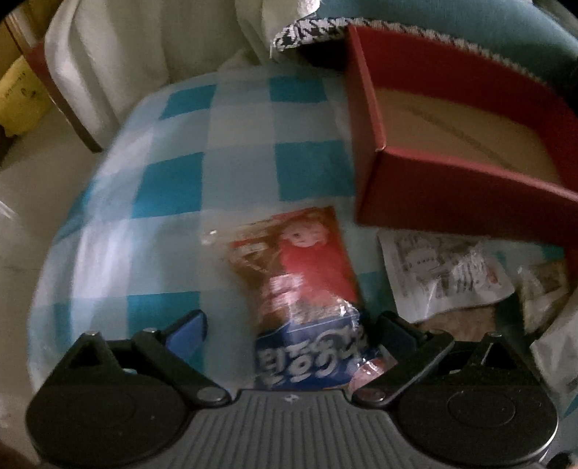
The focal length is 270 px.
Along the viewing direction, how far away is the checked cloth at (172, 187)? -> Along the camera's viewing axis, the checked cloth at (172, 187) is 18.8 centimetres out.
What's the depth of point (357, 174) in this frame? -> Relative to the camera, point (357, 174) sits at a depth of 17.1 centimetres.
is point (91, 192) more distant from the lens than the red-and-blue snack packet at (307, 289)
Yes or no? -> Yes
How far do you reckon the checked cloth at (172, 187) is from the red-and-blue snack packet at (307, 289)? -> The 3D distance between the checked cloth at (172, 187) and the red-and-blue snack packet at (307, 289) comes to 12.7 centimetres.
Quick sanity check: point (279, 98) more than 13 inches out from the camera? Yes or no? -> No
